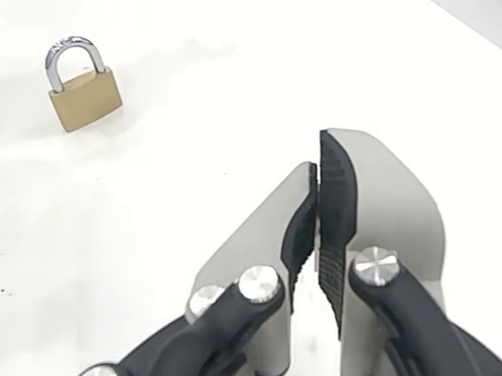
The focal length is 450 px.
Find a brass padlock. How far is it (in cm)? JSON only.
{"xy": [89, 97], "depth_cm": 32.1}
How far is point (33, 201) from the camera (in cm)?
27.6
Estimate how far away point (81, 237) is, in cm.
25.7
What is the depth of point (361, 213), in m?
0.096
